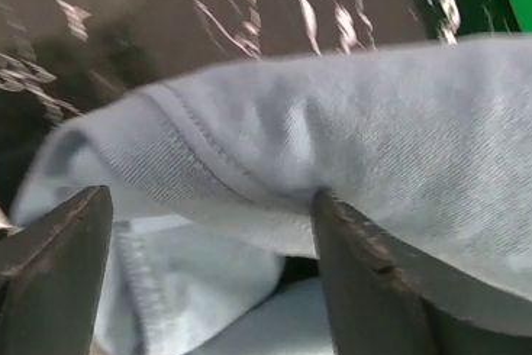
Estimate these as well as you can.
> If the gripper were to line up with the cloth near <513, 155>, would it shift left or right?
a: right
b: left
a
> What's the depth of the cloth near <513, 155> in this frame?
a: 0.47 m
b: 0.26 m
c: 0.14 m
c
